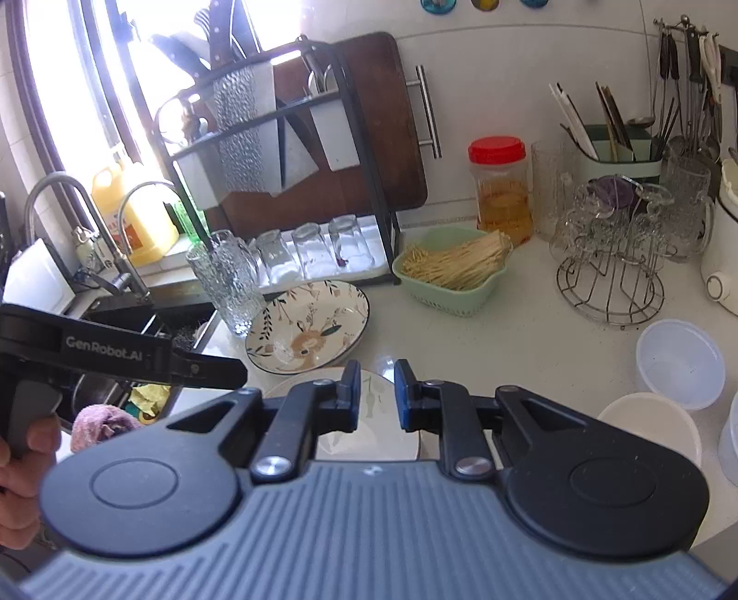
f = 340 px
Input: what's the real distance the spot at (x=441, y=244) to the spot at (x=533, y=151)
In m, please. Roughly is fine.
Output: 0.21 meters
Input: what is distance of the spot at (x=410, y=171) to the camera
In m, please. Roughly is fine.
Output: 0.50 meters
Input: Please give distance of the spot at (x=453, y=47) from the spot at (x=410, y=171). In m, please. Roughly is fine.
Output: 0.22 meters
